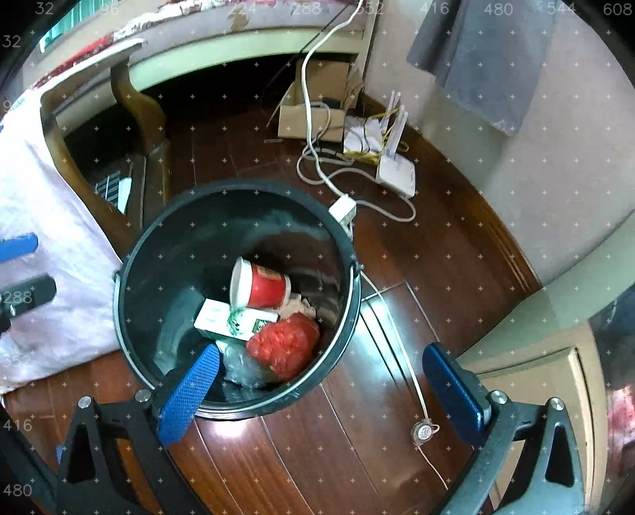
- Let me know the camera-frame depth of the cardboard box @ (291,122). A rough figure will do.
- ~62cm
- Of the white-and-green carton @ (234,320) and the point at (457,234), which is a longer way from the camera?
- the point at (457,234)
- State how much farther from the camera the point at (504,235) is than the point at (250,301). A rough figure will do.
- ~16cm
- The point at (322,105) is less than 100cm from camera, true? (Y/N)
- Y
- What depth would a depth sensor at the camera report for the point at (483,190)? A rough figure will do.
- ~53cm
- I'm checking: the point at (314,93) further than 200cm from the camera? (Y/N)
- N
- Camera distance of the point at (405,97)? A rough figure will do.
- ~62cm
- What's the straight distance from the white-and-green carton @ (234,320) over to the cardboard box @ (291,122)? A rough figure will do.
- ~59cm
